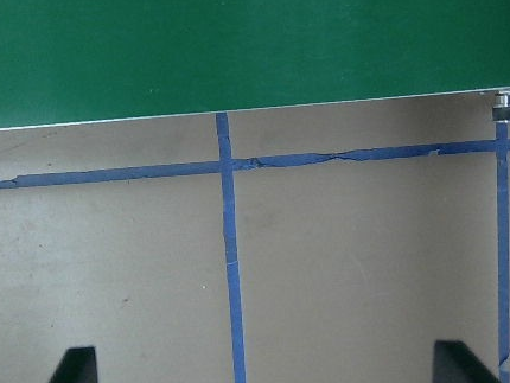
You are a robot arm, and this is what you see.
The gap from the gripper tips to the green conveyor belt is around 29.5 cm.
